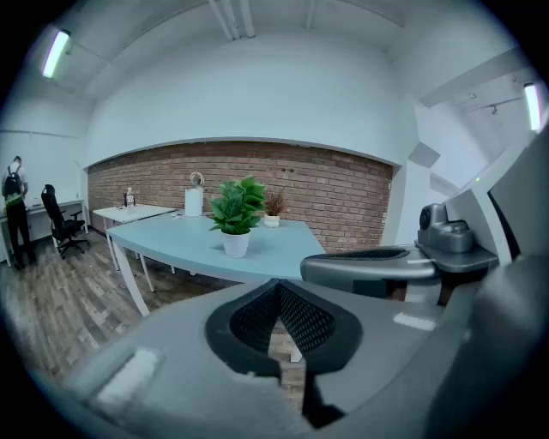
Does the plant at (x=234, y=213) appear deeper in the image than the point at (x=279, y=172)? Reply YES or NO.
NO
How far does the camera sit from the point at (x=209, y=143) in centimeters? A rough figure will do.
102
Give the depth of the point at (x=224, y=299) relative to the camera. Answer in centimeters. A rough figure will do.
7
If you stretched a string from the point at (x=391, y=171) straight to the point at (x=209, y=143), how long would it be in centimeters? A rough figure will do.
178
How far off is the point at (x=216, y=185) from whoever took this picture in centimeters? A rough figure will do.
109
